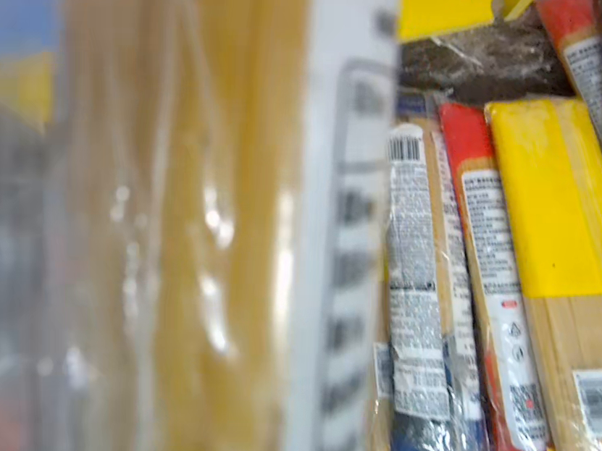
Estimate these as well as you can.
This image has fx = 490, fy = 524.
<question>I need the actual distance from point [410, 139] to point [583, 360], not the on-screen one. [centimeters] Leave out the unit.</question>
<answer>18.6</answer>
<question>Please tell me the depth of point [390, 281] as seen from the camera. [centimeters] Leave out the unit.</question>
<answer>43.0</answer>
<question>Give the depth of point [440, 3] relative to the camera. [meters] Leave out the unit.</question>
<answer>0.495</answer>
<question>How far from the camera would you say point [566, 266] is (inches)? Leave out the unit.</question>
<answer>16.5</answer>
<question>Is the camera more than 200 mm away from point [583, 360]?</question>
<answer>yes</answer>
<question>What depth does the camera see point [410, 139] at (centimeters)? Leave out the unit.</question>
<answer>43.8</answer>
